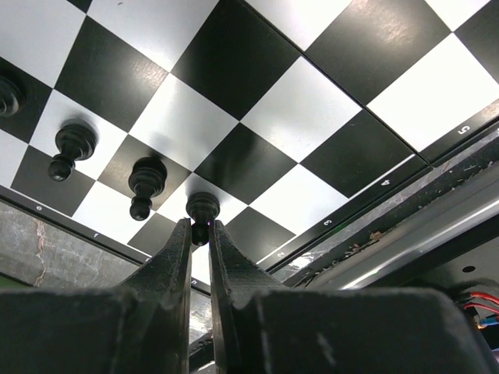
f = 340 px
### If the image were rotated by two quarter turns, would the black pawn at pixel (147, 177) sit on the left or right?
right

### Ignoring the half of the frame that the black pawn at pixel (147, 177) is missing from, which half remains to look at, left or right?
left

